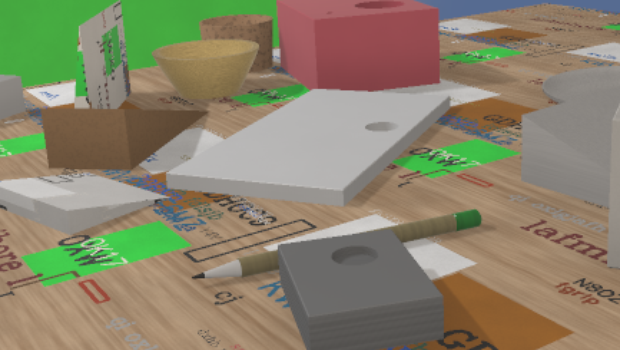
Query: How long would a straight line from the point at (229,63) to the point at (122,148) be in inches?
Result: 6.5 inches.
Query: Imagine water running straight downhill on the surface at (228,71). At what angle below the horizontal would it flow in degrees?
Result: 62°.
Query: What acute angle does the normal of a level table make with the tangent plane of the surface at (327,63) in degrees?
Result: 0°.
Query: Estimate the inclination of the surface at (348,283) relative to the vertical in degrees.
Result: 90°.
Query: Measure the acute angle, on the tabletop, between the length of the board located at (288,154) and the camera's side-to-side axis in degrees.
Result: 66°.
